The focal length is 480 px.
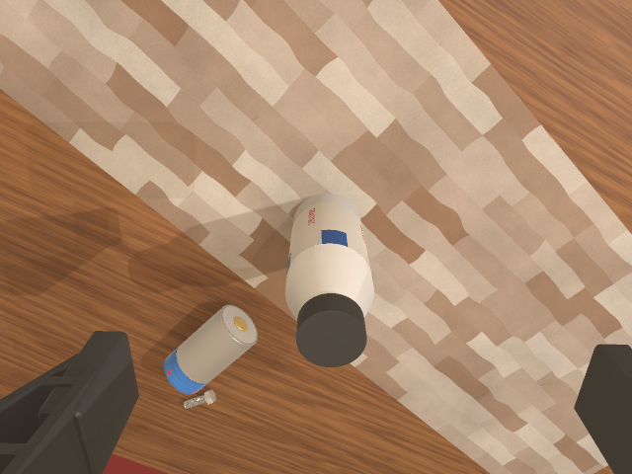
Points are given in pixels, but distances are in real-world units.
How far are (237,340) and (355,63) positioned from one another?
0.600 feet

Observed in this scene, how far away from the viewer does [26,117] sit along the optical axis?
0.279 m

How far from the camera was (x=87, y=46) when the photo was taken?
0.262 meters

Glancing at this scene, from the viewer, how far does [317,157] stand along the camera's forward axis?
0.288 meters

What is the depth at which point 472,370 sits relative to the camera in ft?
1.181

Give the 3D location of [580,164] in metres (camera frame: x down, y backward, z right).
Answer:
(-0.044, -0.290, 0.160)

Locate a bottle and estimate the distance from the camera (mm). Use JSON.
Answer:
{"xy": [329, 280], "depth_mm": 215}

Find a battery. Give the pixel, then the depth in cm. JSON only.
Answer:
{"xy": [210, 350], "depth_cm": 31.3}

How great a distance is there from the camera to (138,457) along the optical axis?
0.404 meters

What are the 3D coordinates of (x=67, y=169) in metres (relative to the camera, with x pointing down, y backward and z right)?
(-0.041, -0.293, -0.151)

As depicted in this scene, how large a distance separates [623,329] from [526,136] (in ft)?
0.552

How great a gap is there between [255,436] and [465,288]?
0.209 meters

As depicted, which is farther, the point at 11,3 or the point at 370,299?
the point at 11,3

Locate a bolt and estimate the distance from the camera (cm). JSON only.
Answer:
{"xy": [200, 399], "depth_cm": 36.6}

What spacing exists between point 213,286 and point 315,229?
110 mm

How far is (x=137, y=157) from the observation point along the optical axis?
289 mm

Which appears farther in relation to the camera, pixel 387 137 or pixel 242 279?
pixel 242 279

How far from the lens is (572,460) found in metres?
0.402

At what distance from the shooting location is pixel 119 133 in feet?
0.927

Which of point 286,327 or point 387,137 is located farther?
point 286,327
